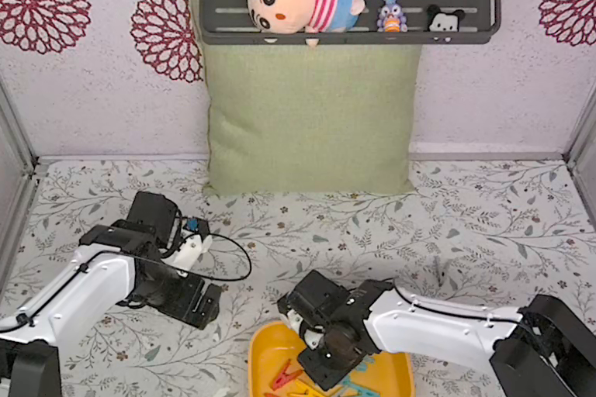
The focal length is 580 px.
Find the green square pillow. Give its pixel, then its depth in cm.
(285, 119), 102.7 cm
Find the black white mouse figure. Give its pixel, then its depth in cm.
(442, 25), 93.5 cm
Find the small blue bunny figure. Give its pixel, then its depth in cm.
(393, 19), 91.8 cm
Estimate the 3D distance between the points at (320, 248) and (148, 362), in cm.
37.5
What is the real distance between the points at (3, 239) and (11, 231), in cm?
2.3
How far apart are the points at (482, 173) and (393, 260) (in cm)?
31.2
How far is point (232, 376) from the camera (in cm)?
93.3
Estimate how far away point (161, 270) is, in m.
0.762
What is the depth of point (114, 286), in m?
0.619
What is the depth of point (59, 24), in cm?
104.4
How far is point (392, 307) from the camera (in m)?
0.650
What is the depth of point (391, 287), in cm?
68.3
